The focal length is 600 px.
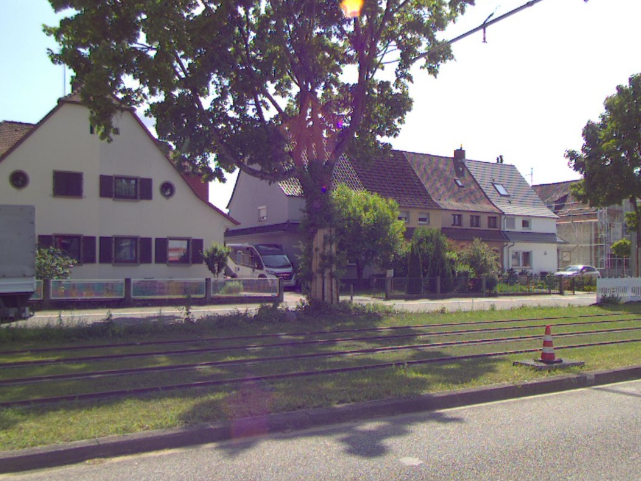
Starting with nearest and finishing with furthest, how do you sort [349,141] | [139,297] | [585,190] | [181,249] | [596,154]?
[349,141] < [139,297] < [596,154] < [585,190] < [181,249]

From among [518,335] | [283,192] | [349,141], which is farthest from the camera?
[283,192]

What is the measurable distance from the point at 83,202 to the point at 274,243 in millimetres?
12083

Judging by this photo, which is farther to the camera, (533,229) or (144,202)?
(533,229)

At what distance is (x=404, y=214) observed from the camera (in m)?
43.0

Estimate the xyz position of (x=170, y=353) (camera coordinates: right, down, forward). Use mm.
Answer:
(-2519, 1822, 9969)

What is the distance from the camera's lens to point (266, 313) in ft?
49.8

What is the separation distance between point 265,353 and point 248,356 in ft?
1.23

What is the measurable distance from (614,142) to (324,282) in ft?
50.9

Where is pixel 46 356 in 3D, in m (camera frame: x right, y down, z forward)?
(-4.39, 1.79, 9.47)

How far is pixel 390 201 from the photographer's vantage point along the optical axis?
36541mm

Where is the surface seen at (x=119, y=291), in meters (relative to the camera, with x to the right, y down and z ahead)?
(-7.49, 1.82, 22.16)

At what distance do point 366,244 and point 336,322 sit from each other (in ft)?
69.6

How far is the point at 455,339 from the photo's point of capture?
1184cm

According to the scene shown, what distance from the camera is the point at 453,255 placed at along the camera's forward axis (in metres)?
33.9

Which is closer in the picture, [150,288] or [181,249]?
[150,288]

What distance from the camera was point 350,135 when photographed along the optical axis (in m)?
19.2

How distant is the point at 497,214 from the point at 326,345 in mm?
39357

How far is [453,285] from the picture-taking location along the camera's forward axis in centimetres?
3236

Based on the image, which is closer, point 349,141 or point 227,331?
point 227,331

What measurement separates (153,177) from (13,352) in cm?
1980

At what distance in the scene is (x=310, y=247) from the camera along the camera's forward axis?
18.0 m

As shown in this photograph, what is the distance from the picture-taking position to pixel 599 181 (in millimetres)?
26065
